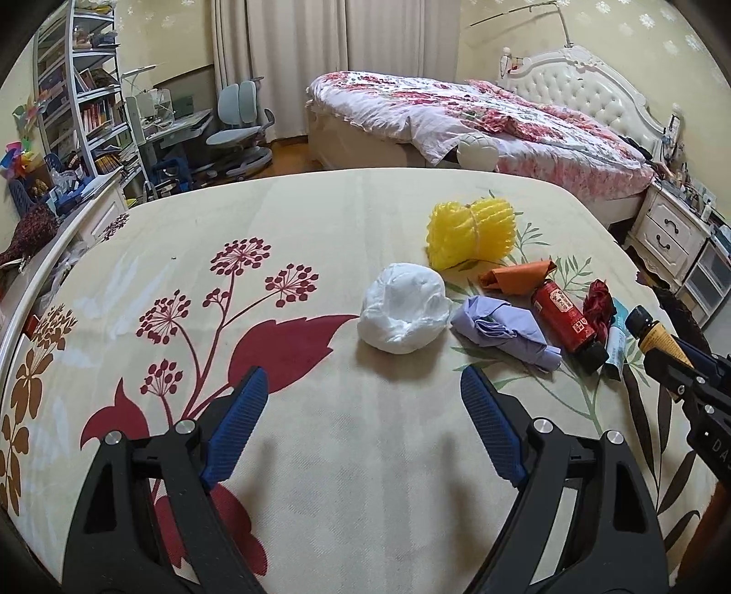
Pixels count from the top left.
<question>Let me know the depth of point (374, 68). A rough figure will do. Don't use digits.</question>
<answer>Two hundred eleven centimetres</answer>
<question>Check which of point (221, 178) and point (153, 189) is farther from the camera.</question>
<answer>Point (221, 178)</answer>
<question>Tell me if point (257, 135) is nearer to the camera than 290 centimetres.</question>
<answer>Yep</answer>
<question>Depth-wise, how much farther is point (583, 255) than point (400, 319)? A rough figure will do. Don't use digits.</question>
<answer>Eight centimetres</answer>
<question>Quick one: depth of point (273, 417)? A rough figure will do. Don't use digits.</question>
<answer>Thirteen centimetres</answer>
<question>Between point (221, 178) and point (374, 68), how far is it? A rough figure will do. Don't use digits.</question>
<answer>One hundred eighty-one centimetres</answer>
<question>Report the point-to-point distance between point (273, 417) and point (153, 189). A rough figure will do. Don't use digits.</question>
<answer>One hundred fifty-six centimetres</answer>
